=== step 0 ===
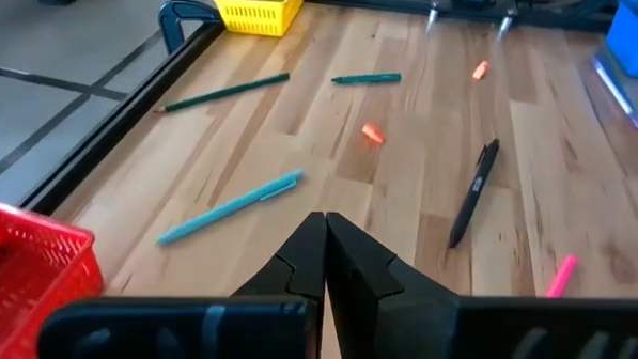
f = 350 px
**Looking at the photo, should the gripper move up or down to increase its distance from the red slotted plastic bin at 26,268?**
up

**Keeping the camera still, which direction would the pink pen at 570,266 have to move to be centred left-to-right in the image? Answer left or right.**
left

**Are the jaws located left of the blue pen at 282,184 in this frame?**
no

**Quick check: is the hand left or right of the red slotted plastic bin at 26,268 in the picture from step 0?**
right

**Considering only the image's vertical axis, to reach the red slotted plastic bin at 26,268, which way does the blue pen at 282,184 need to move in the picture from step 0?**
down

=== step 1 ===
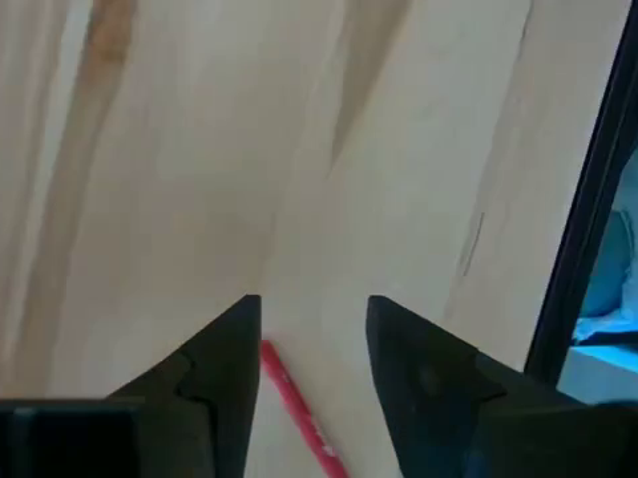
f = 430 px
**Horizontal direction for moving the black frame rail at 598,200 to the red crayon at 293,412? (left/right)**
left

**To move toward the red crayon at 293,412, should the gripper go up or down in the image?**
down

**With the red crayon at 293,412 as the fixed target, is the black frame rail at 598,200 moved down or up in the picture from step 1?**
down

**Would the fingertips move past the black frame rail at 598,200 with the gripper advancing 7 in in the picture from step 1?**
yes

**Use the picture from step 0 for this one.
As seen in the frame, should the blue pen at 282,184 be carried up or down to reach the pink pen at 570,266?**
down

